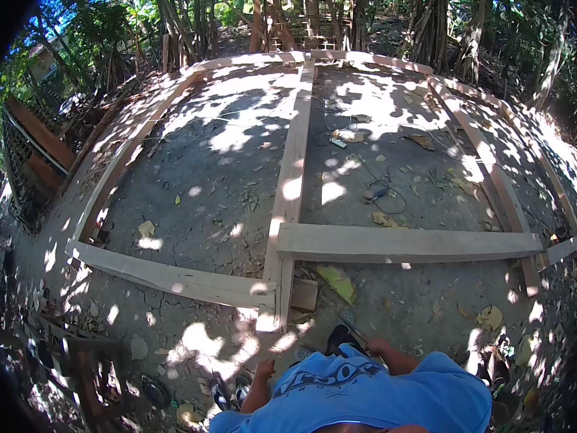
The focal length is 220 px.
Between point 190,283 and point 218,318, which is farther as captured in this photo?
point 218,318

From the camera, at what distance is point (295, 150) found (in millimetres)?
1752

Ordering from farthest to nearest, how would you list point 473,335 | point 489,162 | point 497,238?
1. point 489,162
2. point 497,238
3. point 473,335

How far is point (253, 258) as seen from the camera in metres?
1.600

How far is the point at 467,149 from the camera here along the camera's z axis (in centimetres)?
212.1

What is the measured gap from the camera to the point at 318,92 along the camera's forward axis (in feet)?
9.055

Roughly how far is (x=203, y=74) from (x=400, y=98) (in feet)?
11.404

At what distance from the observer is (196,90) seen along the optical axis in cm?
320.6

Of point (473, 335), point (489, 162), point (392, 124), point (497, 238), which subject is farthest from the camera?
point (392, 124)

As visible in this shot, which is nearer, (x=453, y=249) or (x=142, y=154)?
(x=453, y=249)

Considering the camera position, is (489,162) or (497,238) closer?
(497,238)

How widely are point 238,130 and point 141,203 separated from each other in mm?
1342

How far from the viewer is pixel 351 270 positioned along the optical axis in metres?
1.492

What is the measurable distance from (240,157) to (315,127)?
34.58 inches

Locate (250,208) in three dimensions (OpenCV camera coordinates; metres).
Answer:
(-0.319, -0.069, 1.855)

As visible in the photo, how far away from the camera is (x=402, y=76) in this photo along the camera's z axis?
124.01 inches

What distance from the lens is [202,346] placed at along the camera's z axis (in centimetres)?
127.6

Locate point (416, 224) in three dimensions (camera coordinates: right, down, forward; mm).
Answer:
(1057, 67, 1621)

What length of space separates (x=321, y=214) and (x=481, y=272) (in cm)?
152.5

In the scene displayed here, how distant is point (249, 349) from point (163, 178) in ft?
6.134

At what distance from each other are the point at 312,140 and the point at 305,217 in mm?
933

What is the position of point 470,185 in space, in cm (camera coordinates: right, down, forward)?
(195.9, -33.6, 178.1)

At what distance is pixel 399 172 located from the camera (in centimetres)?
195.7
